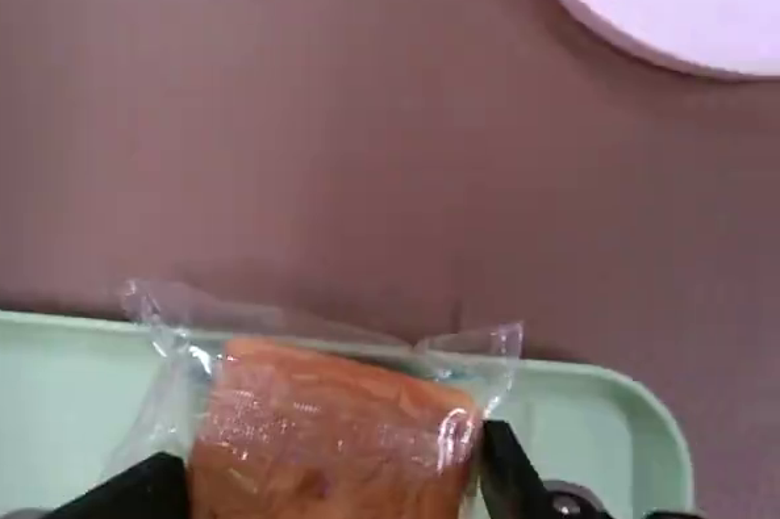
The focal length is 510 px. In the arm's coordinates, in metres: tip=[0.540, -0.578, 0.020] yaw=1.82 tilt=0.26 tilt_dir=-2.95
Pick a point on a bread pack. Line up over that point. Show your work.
Bread pack: pixel (334, 467)
Spot straight below the gripper: (334, 427)
Gap right in the picture ~ 0.002 m
Gap up in the picture ~ -0.004 m
Picture right, in the arm's axes = (cos(yaw), sin(yaw)) = (cos(1.82), sin(1.82)) = (-0.247, 0.969)
Picture up, in the arm's axes = (-sin(yaw), cos(yaw)) = (-0.969, -0.247)
Move = gap right * picture right + gap up * picture up = 0.002 * (-0.247, 0.969) + (-0.004) * (-0.969, -0.247) = (0.003, 0.003) m
Target = tip + move = (0.540, -0.578) + (0.003, 0.003) = (0.543, -0.575) m
Distance to move = sqrt(0.003**2 + 0.003**2) = 0.004 m
Lined up already (within 0.02 m)? 0.004 < 0.02, so yes
